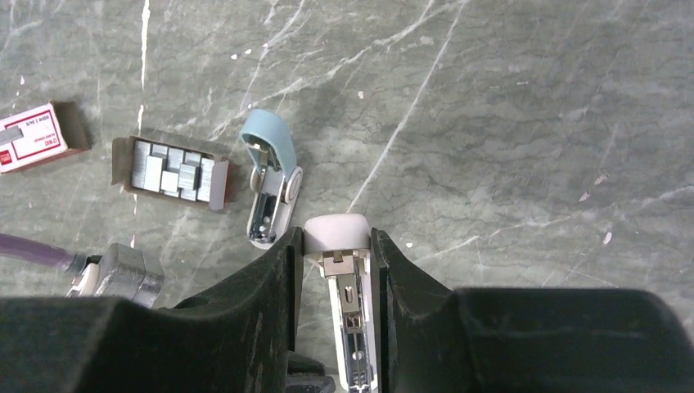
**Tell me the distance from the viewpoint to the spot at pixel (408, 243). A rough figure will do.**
25 centimeters

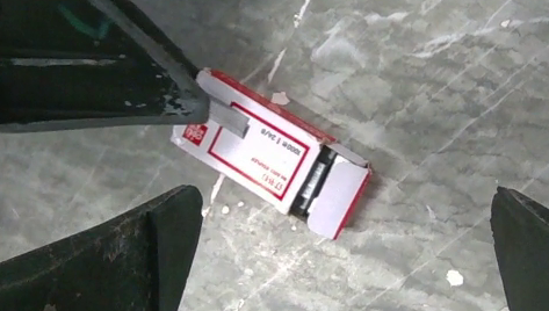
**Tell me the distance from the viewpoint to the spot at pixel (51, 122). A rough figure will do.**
19 centimeters

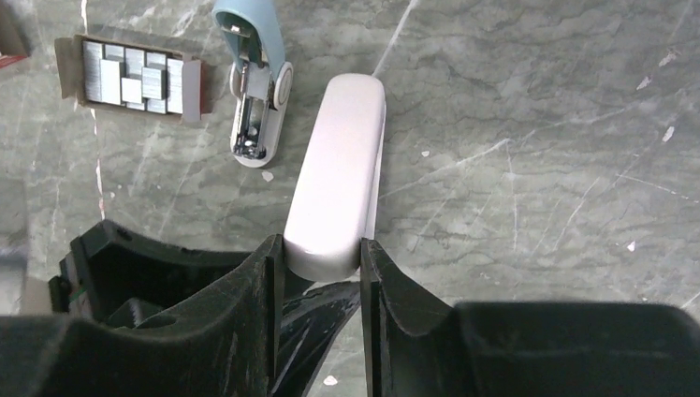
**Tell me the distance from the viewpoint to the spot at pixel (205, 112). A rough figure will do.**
25 centimeters

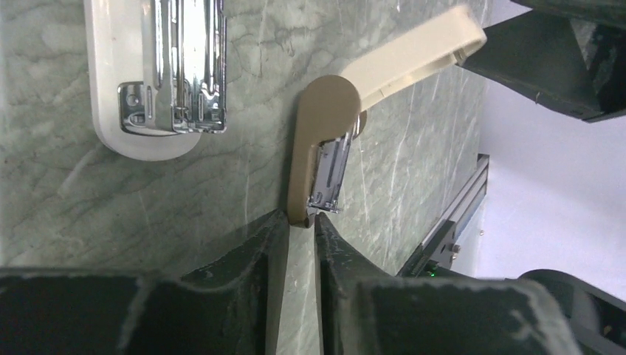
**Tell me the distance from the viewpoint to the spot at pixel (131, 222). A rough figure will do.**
10 centimeters

